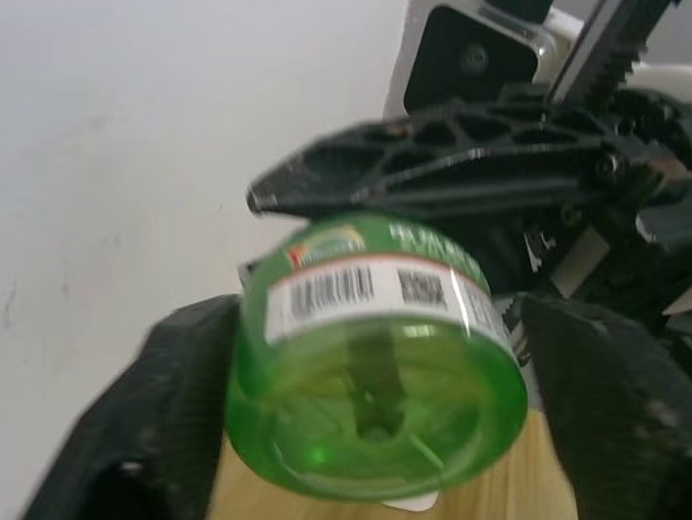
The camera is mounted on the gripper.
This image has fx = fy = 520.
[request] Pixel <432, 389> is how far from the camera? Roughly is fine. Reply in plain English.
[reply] Maybe 0.09 m.
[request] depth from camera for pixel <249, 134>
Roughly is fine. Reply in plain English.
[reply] Close to 0.34 m.
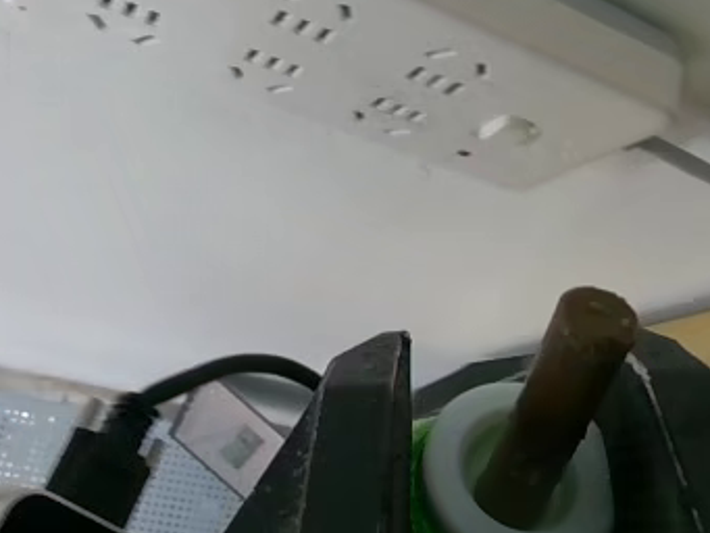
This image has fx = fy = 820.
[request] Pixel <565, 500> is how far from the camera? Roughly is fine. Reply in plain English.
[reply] Maybe 0.08 m.
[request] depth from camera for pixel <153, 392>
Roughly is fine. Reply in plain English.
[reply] Close to 0.20 m.
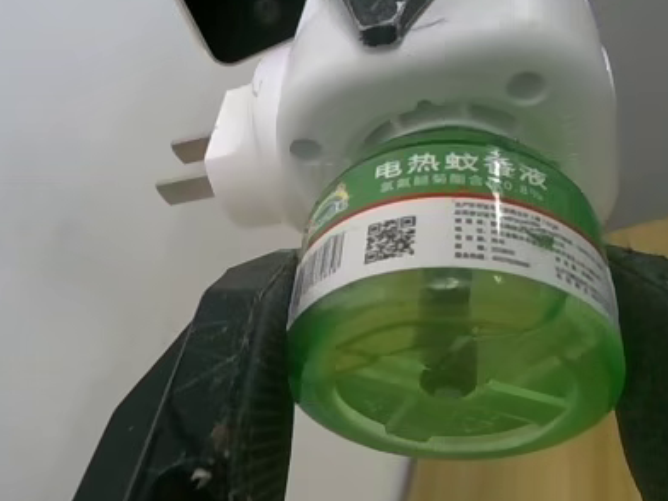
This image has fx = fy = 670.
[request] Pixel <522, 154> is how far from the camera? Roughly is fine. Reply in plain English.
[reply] Maybe 0.08 m.
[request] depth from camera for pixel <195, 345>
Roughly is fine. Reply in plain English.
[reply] Close to 0.07 m.
